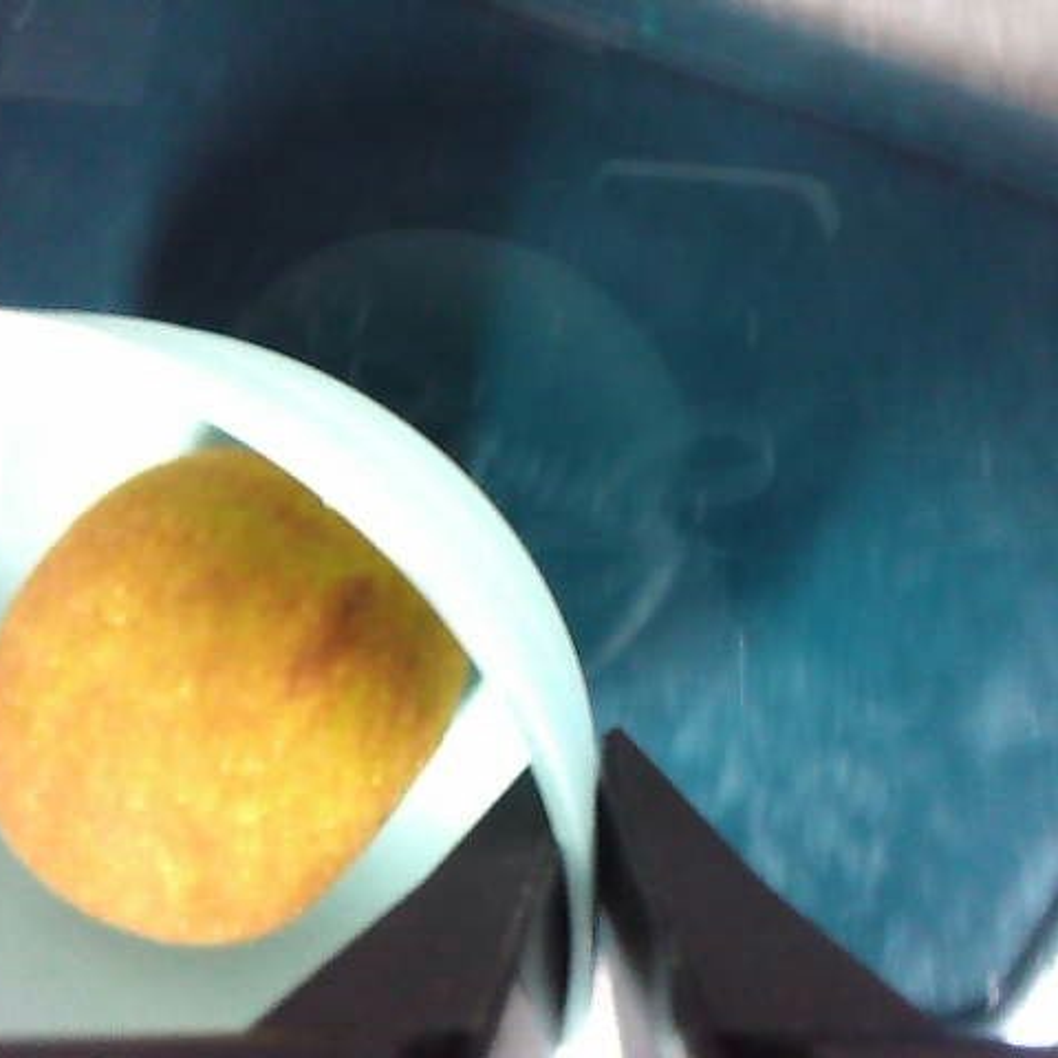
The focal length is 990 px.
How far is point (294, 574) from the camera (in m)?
0.125
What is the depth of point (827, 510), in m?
0.165
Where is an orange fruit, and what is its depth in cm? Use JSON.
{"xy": [221, 688], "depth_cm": 11.9}
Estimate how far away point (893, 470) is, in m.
0.161
